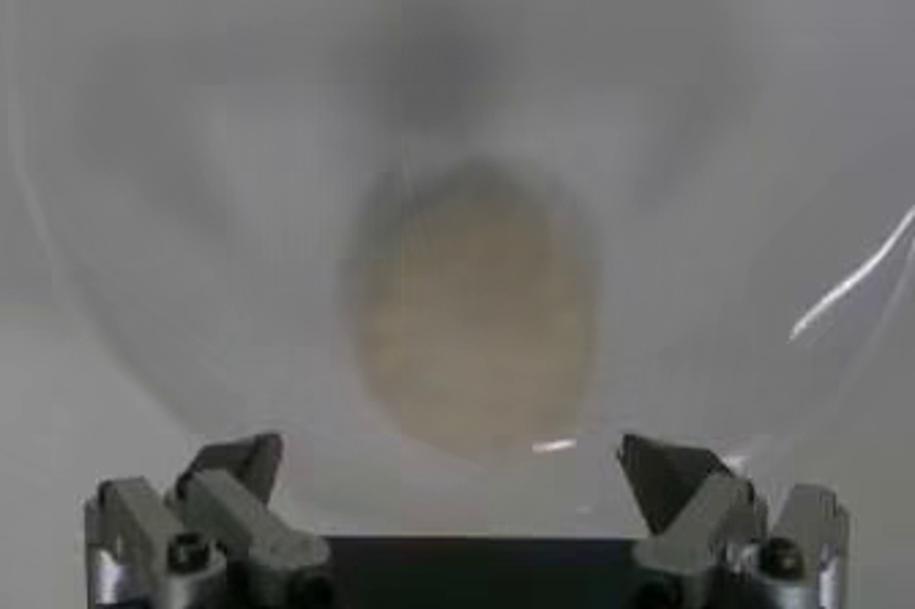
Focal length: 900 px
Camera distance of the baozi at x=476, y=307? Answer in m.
0.314
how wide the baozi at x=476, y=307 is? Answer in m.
0.086
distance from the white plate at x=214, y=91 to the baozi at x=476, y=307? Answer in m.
0.116
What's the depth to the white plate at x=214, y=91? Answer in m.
0.300
